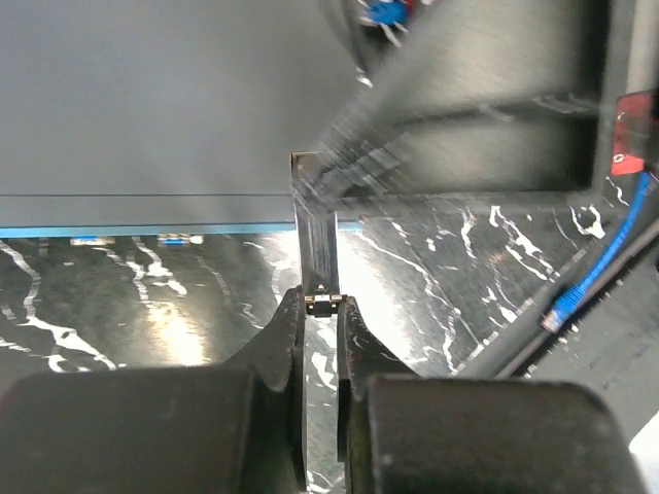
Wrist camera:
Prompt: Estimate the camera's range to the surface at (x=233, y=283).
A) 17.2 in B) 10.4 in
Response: B

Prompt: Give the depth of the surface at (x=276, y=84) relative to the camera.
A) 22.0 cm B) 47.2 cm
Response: A

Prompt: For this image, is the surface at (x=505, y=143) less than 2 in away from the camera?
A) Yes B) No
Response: B

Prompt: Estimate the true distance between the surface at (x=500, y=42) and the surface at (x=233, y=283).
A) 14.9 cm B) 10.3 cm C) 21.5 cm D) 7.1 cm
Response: C

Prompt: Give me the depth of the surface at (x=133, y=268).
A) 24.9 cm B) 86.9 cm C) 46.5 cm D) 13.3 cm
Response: A

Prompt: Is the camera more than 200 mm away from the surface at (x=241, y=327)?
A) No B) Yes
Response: B

